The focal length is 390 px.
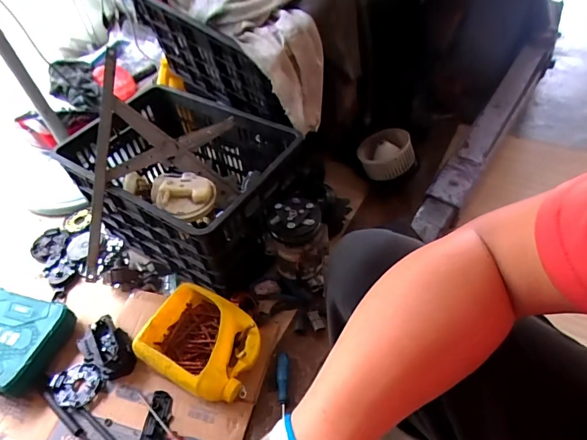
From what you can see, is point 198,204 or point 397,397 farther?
point 198,204

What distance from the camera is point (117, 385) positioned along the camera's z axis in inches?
31.51

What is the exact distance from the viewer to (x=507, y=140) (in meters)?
1.348

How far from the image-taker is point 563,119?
4.739ft

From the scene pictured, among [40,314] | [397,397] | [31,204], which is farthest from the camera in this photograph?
[31,204]

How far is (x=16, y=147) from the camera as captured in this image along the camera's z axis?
1255mm

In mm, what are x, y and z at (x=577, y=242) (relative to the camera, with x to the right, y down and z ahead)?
(178, 14, 246)

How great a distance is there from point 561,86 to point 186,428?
1832 millimetres

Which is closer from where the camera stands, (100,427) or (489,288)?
(489,288)

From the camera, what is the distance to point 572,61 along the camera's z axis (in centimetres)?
170.4

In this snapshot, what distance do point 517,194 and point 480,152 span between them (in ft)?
0.801

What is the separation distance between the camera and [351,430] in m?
0.230

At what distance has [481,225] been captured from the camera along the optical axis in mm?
319

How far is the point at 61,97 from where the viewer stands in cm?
127.0

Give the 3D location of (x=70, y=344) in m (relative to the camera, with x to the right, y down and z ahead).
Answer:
(-0.486, 0.270, 0.854)

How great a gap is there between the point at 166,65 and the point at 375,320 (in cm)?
112.8

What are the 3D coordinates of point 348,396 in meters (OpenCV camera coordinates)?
(0.034, 0.108, 0.240)

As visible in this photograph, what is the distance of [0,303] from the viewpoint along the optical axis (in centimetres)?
88.8

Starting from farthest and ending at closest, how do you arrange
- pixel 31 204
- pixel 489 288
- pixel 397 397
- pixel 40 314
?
pixel 31 204 > pixel 40 314 > pixel 489 288 > pixel 397 397

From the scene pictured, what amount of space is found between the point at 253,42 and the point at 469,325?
2.545ft

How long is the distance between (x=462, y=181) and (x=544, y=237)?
824 millimetres

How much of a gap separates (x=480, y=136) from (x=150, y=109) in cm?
94.5

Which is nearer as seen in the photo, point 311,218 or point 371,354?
point 371,354
